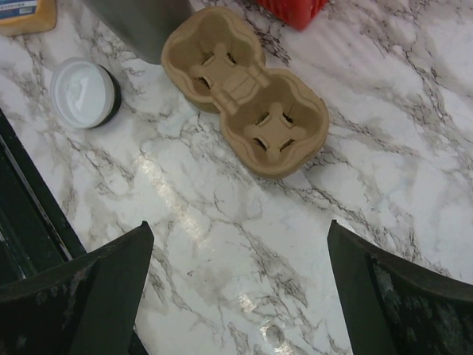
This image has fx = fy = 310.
fingertips → the round white plastic lid: 15.7 inches
